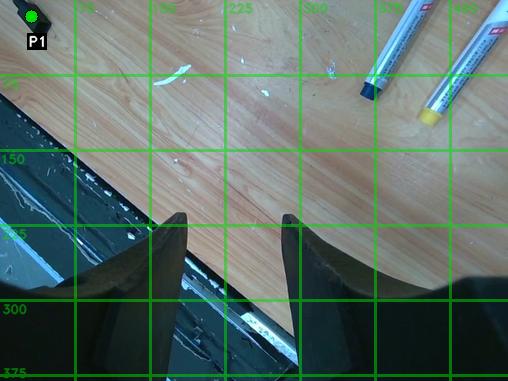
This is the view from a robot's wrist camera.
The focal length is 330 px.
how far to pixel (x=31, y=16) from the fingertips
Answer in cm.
Close to 24.3 centimetres.

